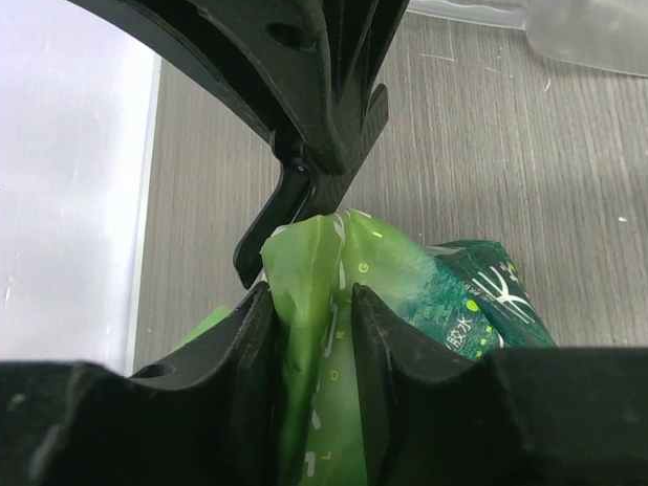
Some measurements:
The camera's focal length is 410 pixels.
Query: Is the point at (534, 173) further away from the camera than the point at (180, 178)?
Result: no
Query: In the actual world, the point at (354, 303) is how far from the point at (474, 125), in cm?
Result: 20.0 centimetres
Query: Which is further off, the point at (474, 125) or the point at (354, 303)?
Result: the point at (474, 125)
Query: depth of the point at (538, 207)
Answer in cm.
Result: 24.9 centimetres
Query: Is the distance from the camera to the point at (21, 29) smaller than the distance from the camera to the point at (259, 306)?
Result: no
